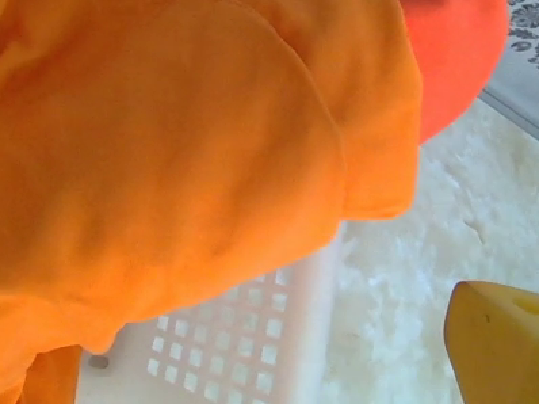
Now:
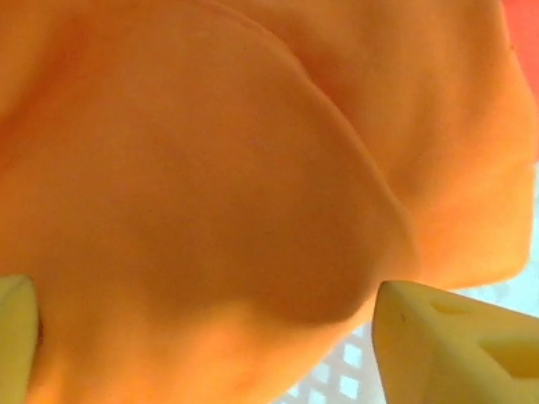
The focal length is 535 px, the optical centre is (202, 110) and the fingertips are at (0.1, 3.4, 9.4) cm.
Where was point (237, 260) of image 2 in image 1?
[222, 156]
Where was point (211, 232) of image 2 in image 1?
[205, 137]
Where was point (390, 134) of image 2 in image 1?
[332, 81]
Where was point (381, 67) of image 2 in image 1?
[328, 38]
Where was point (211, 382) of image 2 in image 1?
[197, 239]
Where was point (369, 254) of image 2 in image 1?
[314, 157]
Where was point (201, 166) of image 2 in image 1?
[198, 94]
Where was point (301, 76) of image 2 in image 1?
[276, 36]
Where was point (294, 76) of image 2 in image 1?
[272, 36]
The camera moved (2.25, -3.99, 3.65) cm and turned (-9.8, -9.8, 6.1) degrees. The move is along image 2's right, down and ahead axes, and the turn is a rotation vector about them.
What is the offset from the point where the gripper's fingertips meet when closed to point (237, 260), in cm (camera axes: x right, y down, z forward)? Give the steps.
In image 1: (222, 156)
Lens distortion: small
Without the rotation = (222, 156) rotated by (9.8, 9.8, -6.1) degrees = (315, 57)
Parallax in y = 57 - 260 = -203 px
Pixels from centre = 57 - 110 = -53 px
Depth = (focal length * move down - pixels from centre * move ahead) / parallax = (535 * (-3.99) - (-53) * 3.65) / (-203) = (-2134.65 - (-193.45)) / (-203) = -1941.2 / (-203) = 9.6 cm
Right of the camera = (x - centre x) * depth / focal length = (237 - 202) * 9.6 / 535 = 0.6 cm
Down from the camera = (y - centre y) * depth / focal length = (260 - 110) * 9.6 / 535 = 2.7 cm
From the fingertips = (right, down, depth) - fingertips = (0.6, 2.7, 9.6) - (0.1, 3.4, 9.4) = (0.5, -0.7, 0.2) cm
Between the fingers? yes
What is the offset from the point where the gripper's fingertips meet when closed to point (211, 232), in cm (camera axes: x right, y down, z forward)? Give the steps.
In image 1: (205, 137)
Lens distortion: small
Without the rotation = (205, 137) rotated by (9.8, 9.8, -6.1) degrees = (296, 39)
Parallax in y = 39 - 232 = -193 px
Pixels from centre = 39 - 110 = -71 px
Depth = (focal length * move down - pixels from centre * move ahead) / parallax = (535 * (-3.99) - (-71) * 3.65) / (-193) = (-2134.65 - (-259.15)) / (-193) = -1875.5 / (-193) = 9.7 cm
Right of the camera = (x - centre x) * depth / focal length = (211 - 202) * 9.7 / 535 = 0.2 cm
Down from the camera = (y - centre y) * depth / focal length = (232 - 110) * 9.7 / 535 = 2.2 cm
From the fingertips = (right, down, depth) - fingertips = (0.2, 2.2, 9.7) - (0.1, 3.4, 9.4) = (0.1, -1.2, 0.3) cm
Between the fingers? maybe
